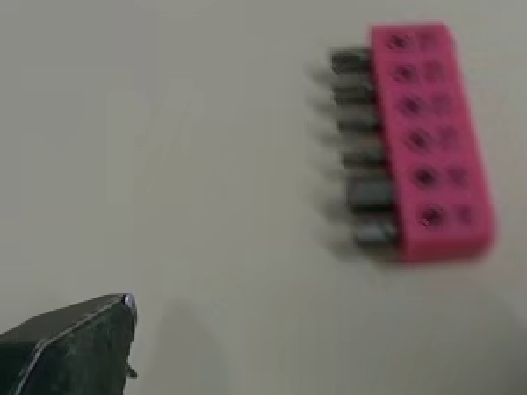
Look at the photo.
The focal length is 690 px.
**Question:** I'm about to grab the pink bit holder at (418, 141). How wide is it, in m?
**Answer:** 0.026m

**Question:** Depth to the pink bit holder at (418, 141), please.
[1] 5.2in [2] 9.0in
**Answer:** 1

